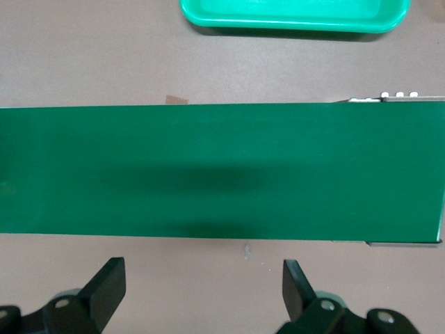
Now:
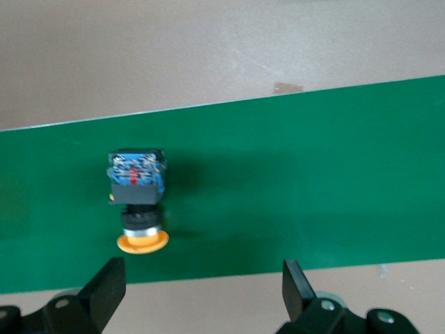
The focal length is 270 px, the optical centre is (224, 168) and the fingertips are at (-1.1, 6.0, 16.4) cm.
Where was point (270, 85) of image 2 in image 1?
[162, 96]
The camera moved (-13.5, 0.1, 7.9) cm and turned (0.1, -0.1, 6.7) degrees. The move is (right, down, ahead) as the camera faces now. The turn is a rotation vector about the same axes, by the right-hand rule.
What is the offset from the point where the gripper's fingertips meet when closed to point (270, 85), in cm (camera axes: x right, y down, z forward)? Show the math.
Same point in image 1: (162, 96)
Lens distortion: small
With the camera's turn undone = (162, 96) rotated by (-0.1, 0.1, -6.7) degrees = (155, 104)
Parallax in x = 155 - 270 = -115 px
Pixels from centre = 155 - 224 = -69 px
Depth = (focal length × move right - pixels from centre × move ahead) / parallax = (270 × (-13.5) - (-69) × 7.9) / (-115) = (-3645 - (-545.1)) / (-115) = -3099.9 / (-115) = 27.0 cm
Right of the camera = (x - centre x) × depth / focal length = (270 - 224) × 27.0 / 270 = 4.6 cm
Down from the camera = (y - centre y) × depth / focal length = (85 - 168) × 27.0 / 270 = -8.3 cm
Offset = (right, down, depth) - fingertips = (4.6, -8.3, 27.0) - (-1.1, 6.0, 16.4) = (5.7, -14.3, 10.6) cm
Between the fingers? no
